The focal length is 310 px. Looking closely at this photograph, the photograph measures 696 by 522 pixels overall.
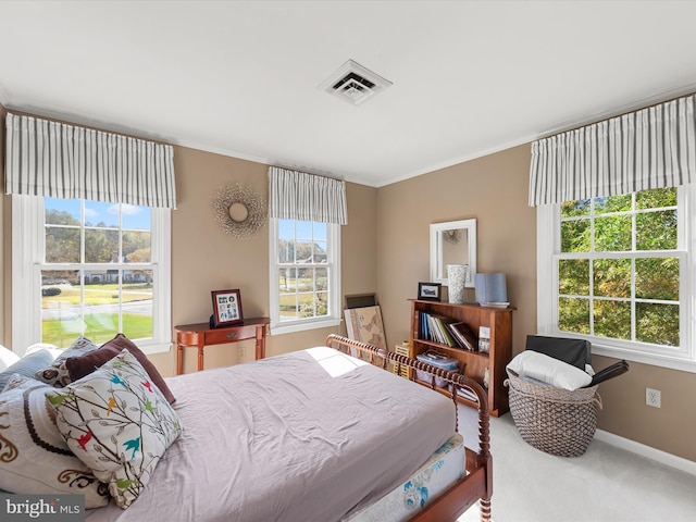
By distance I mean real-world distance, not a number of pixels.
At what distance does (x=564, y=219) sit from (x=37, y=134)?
13.8 ft

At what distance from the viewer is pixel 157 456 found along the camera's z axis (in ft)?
3.53

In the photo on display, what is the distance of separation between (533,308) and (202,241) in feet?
10.4

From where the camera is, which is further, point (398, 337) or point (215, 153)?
point (398, 337)

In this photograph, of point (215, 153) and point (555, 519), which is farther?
point (215, 153)

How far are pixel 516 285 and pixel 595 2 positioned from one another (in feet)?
6.94

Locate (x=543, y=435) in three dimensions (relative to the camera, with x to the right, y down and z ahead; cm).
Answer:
(142, 127, 225)

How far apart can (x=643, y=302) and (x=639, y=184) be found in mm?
877

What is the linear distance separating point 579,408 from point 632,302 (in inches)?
36.5

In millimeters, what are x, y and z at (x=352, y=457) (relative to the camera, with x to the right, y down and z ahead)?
(19, 749, 1182)

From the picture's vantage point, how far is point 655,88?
6.66 feet

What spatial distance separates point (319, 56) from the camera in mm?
1718

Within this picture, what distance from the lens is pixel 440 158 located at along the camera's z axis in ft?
11.1

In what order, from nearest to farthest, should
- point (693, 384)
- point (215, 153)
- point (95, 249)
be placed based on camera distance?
point (693, 384)
point (95, 249)
point (215, 153)

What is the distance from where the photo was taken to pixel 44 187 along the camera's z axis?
227 cm

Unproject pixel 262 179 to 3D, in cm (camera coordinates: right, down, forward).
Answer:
(-93, -89, 338)

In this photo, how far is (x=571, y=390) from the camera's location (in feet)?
7.06

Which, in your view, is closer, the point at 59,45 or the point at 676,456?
the point at 59,45

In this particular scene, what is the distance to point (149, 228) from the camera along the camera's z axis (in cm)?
286

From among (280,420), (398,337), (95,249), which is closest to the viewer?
(280,420)

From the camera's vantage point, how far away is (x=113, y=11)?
1409mm

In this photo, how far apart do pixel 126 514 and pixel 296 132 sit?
2.61 m

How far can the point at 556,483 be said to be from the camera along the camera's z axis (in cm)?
195
